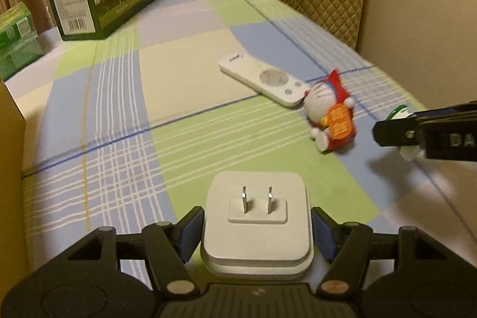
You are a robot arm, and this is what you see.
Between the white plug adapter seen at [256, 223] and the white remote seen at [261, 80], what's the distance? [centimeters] Straight line: 18.6 cm.
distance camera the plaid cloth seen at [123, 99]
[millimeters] Maybe 274 mm.
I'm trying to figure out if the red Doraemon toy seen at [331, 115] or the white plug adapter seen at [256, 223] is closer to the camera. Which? The white plug adapter is the nearer one.
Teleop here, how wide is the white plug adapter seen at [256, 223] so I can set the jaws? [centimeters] 5.4 cm
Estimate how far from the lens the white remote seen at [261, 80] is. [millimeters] The camera is 278 mm from the white remote seen at [261, 80].
